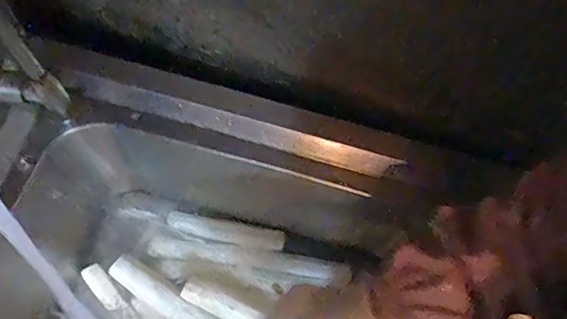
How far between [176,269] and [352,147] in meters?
0.322

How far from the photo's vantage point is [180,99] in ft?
1.803

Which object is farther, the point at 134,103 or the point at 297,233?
the point at 297,233

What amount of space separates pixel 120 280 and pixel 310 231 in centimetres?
26.3

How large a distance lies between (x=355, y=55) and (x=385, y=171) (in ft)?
0.431

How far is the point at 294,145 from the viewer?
0.548 meters

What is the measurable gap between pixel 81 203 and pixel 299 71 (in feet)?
1.196

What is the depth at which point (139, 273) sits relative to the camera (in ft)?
2.206

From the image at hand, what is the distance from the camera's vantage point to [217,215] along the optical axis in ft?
2.372

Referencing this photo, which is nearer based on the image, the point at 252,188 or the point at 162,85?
the point at 162,85

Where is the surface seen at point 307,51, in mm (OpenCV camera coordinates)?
(24, -110, 510)

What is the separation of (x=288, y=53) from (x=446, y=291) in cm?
28.2

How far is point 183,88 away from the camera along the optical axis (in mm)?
550

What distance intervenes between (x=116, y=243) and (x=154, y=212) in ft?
0.223

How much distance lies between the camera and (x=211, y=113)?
0.548 meters

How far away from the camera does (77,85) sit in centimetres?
54.9

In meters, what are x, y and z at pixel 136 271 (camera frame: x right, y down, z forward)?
(-0.197, 0.150, 0.673)

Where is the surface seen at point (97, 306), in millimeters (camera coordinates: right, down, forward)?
(-251, 199, 676)

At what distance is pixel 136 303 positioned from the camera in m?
0.673

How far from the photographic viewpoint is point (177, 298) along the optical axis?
0.670 meters

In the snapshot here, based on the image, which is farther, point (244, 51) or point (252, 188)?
point (252, 188)

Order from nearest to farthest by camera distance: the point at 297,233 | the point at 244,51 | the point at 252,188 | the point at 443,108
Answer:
the point at 443,108 → the point at 244,51 → the point at 252,188 → the point at 297,233

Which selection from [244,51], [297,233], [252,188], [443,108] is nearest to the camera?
[443,108]
